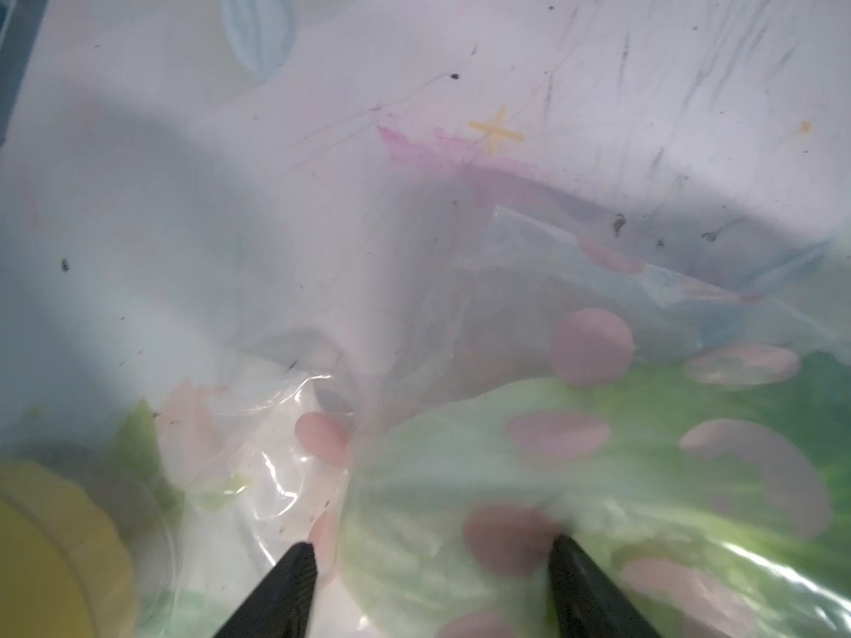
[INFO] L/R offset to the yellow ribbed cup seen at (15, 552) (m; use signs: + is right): -0.12
